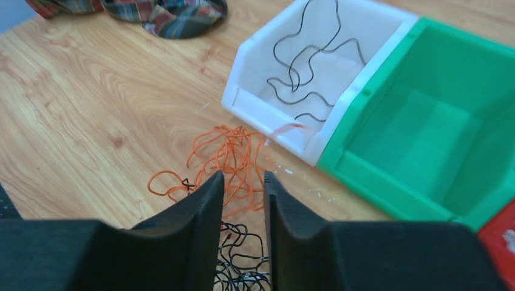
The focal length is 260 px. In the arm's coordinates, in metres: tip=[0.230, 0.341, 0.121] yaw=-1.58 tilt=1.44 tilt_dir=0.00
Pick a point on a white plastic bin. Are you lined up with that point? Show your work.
White plastic bin: at (376, 23)
Where the gripper would land if lowered vertically: (257, 229)
Gap right in the picture ≈ 0.134 m
Gap up in the picture ≈ 0.197 m
Picture right, in the arm's axes = (cos(yaw), sin(yaw)) = (cos(-1.58), sin(-1.58)) = (-0.009, -1.000)
Picture up, in the arm's axes = (-sin(yaw), cos(yaw)) = (1.000, -0.009)
Move = gap right × picture right + gap up × picture up = 0.134 × (-0.009, -1.000) + 0.197 × (1.000, -0.009) = (0.196, -0.136) m
Goal = tip + move = (0.230, 0.341) + (0.196, -0.136) = (0.426, 0.205) m
Length of the move = √(0.196² + (-0.136)²) = 0.239 m
Lined up (within 0.02 m)? 0.239 ≥ 0.02, so no
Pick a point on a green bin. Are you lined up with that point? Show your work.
Green bin: at (419, 153)
Where the gripper would land if lowered vertically: (257, 229)
Gap right in the picture ≈ 0.166 m
Gap up in the picture ≈ 0.073 m
Picture right, in the arm's axes = (cos(yaw), sin(yaw)) = (cos(-1.58), sin(-1.58)) = (-0.009, -1.000)
Picture up, in the arm's axes = (-sin(yaw), cos(yaw)) = (1.000, -0.009)
Move = gap right × picture right + gap up × picture up = 0.166 × (-0.009, -1.000) + 0.073 × (1.000, -0.009) = (0.072, -0.167) m
Goal = tip + move = (0.230, 0.341) + (0.072, -0.167) = (0.302, 0.174) m
Length of the move = √(0.072² + (-0.167)²) = 0.182 m
Lined up (within 0.02 m)? 0.182 ≥ 0.02, so no
